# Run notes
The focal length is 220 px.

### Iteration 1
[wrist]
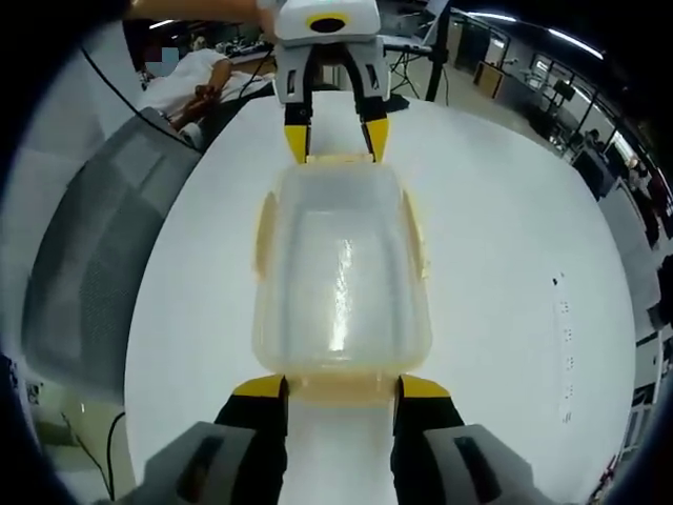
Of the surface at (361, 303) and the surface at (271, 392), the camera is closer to the surface at (271, 392).
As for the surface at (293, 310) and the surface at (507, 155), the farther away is the surface at (507, 155).

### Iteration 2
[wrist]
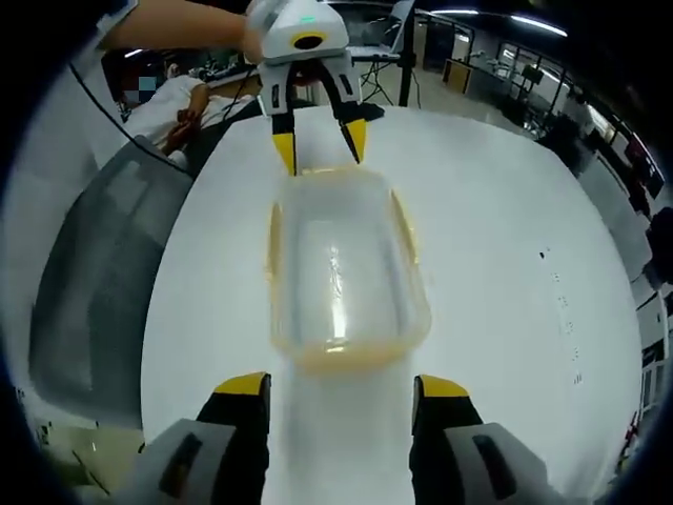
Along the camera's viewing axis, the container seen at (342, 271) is 241 millimetres out.

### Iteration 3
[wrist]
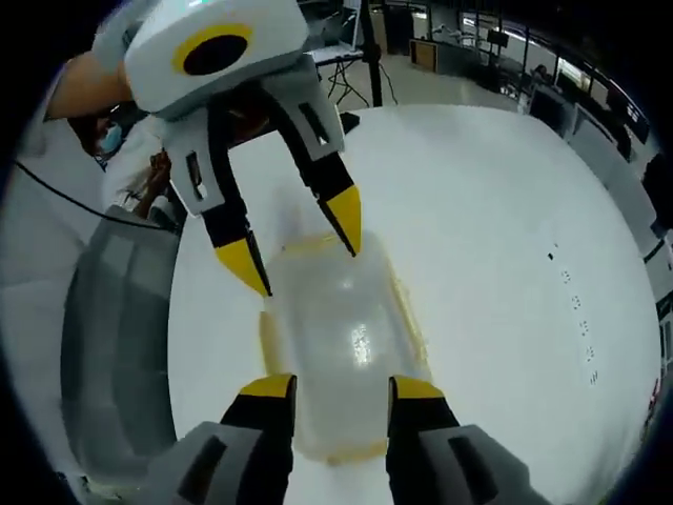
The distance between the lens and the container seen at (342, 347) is 219 millimetres.

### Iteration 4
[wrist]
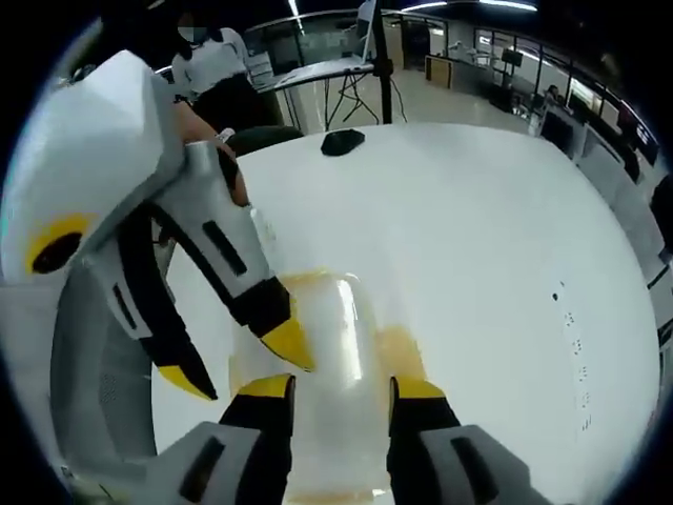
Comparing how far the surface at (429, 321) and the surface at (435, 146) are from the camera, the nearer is the surface at (429, 321).

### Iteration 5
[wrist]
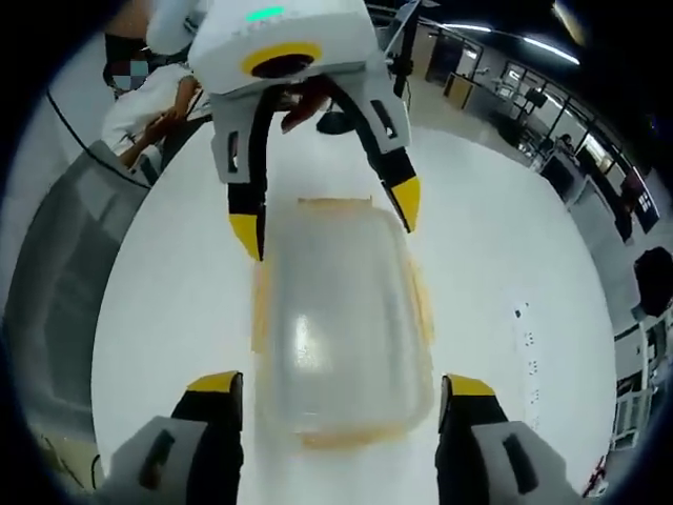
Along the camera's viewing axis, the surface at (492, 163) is 439 millimetres out.
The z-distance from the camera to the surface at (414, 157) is 372 millimetres.
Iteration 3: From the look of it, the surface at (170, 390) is 214 millimetres from the camera.
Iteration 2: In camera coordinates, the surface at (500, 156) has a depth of 376 millimetres.

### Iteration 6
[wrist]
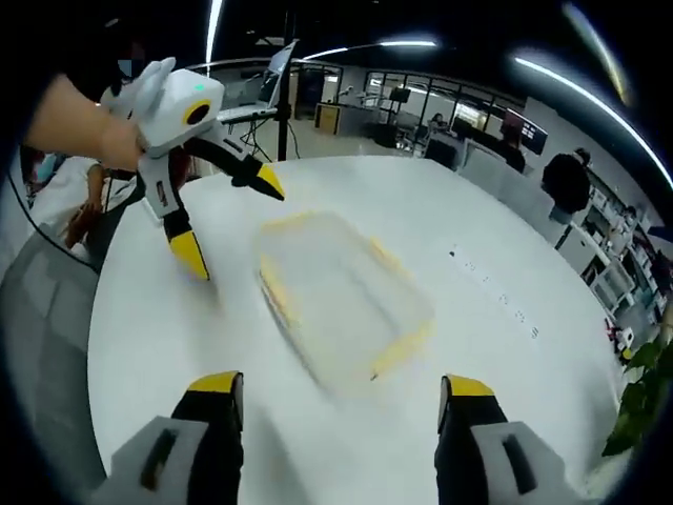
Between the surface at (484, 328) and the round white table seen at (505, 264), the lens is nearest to the surface at (484, 328).
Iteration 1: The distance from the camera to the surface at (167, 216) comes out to 262 millimetres.
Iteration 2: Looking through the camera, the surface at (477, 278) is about 231 millimetres away.
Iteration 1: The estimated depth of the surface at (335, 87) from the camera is 735 millimetres.
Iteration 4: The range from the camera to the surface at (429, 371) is 189 millimetres.
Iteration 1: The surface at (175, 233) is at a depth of 248 millimetres.
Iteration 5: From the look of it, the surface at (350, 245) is 253 millimetres from the camera.
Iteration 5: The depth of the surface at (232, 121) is 98 millimetres.
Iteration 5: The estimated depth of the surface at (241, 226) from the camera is 146 millimetres.
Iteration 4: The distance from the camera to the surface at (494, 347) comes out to 185 millimetres.
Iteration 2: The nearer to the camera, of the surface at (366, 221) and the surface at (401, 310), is the surface at (401, 310).
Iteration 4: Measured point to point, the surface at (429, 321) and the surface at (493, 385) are 107 millimetres apart.
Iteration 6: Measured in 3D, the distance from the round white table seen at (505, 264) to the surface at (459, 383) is 409 millimetres.
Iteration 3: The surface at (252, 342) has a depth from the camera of 235 millimetres.
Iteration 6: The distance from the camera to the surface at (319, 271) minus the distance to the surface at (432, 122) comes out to -3382 millimetres.
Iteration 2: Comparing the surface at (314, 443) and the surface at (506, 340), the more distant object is the surface at (506, 340).
